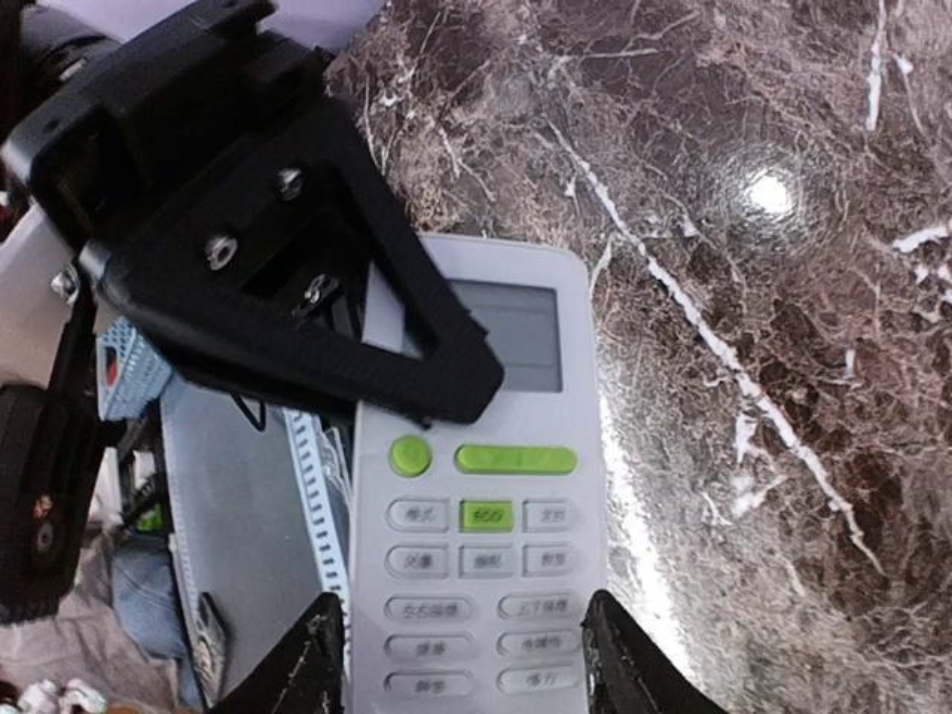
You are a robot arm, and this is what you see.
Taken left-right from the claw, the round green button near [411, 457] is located 1.1 cm to the left.
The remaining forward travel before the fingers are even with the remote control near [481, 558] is 0.9 cm.
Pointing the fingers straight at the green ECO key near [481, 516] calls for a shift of 0.3 cm to the right and 1.5 cm up.
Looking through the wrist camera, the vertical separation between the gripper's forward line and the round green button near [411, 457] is 2.5 cm up.
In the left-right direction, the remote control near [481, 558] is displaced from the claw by 0.3 cm to the right.
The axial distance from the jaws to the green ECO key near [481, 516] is 1.4 cm.
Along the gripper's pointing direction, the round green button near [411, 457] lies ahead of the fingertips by 2.1 cm.
